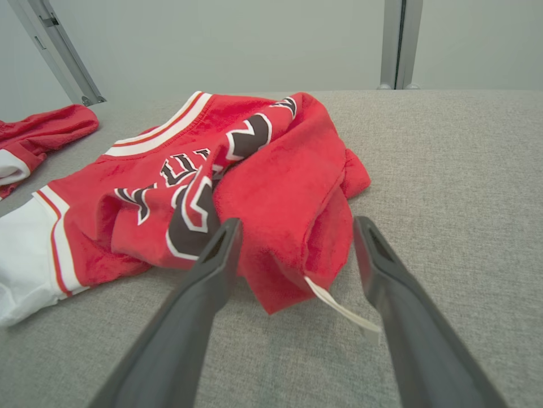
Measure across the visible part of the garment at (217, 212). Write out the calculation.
Physical size ≈ 26.5 cm
Opposite edges: (17, 321), (344, 145)
Size in the image = sqrt((344 - 17)^2 + (321 - 145)^2) = 371 px
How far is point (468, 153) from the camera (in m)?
0.24
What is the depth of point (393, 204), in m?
0.20
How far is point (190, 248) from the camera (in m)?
0.13
